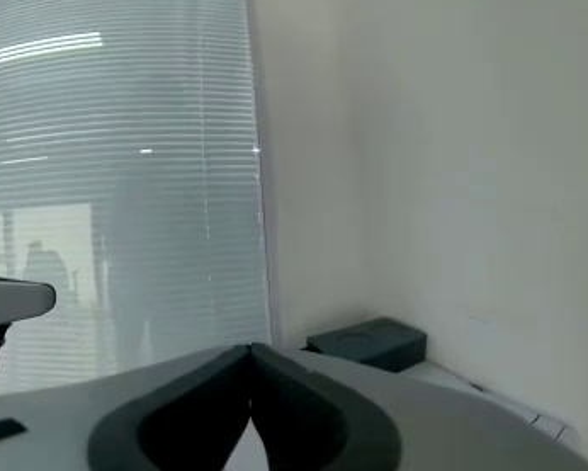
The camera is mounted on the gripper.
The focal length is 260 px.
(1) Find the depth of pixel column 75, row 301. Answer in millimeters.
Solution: ~497 millimeters
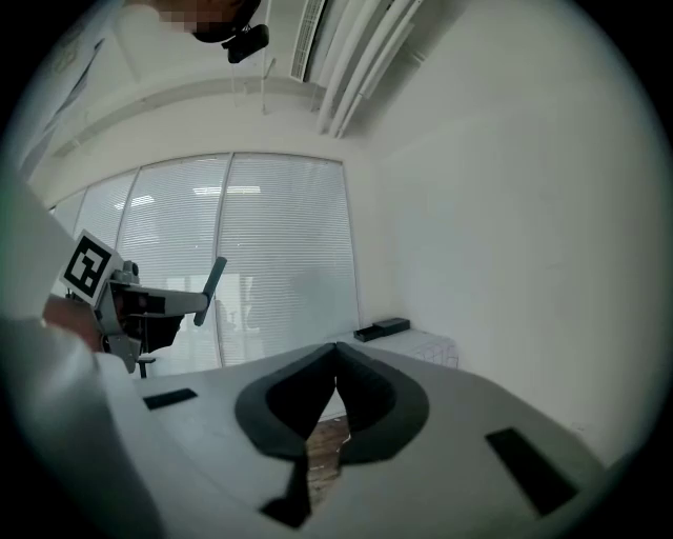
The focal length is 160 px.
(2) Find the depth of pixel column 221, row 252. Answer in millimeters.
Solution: ~980 millimeters
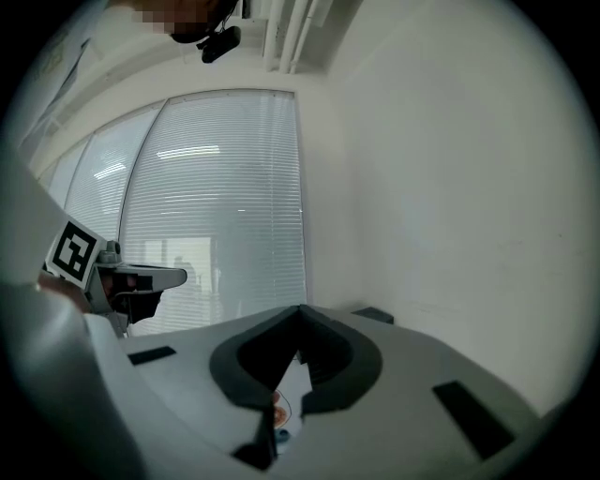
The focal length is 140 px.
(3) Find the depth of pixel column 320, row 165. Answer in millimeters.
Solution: ~738 millimeters
